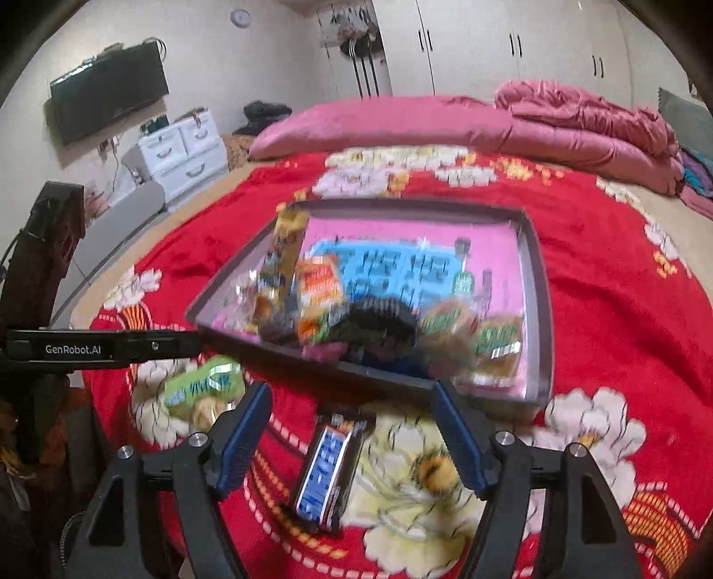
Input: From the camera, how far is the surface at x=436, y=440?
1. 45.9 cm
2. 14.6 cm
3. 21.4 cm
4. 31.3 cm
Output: 2
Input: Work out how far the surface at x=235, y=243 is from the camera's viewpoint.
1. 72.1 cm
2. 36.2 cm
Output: 2
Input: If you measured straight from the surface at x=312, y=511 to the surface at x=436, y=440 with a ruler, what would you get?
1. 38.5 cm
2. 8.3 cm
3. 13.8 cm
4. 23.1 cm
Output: 2
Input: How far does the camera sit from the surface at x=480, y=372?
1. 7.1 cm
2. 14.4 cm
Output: 2
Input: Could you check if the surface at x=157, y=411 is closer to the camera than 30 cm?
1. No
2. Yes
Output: 2
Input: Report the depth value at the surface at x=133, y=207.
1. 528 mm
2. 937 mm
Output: 2
